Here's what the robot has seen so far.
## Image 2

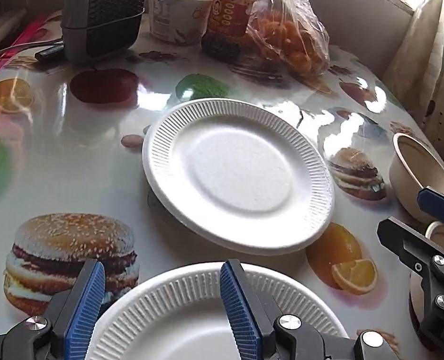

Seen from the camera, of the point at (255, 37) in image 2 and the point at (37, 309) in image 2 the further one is the point at (255, 37) in image 2.
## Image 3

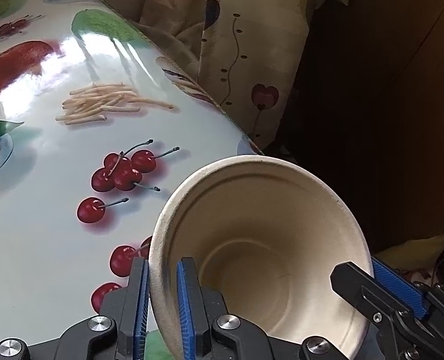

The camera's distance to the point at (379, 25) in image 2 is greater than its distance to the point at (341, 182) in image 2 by 36 cm.
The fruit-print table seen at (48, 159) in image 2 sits 22 cm from the camera.
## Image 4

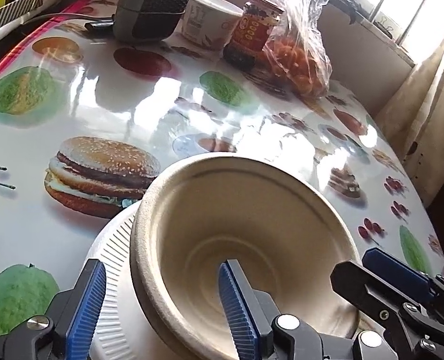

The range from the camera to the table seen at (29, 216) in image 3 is 15 cm.
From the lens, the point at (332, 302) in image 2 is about 21 cm away.
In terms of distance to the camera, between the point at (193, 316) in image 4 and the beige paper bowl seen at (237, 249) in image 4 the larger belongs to the beige paper bowl seen at (237, 249) in image 4.
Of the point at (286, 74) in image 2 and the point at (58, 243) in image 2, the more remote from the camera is the point at (286, 74) in image 2.
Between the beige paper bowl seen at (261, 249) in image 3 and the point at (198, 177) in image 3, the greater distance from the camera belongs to the beige paper bowl seen at (261, 249) in image 3.
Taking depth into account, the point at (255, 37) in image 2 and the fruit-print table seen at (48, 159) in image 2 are 37 cm apart.
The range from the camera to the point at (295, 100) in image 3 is 65 cm.
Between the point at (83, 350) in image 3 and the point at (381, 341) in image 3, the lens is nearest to the point at (83, 350) in image 3.
